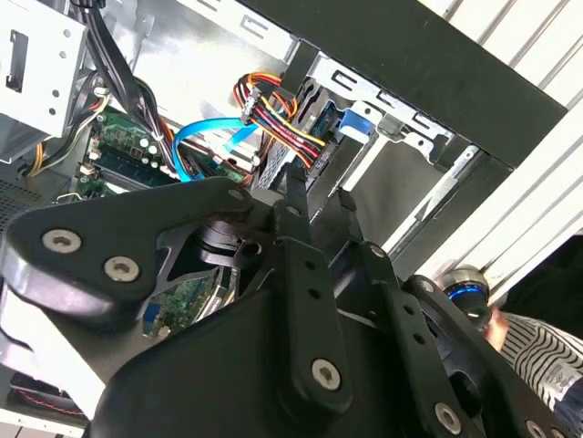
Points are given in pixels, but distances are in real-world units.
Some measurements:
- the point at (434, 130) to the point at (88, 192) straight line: 33.5 cm
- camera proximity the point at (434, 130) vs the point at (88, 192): The point at (434, 130)
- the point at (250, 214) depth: 11.2 cm
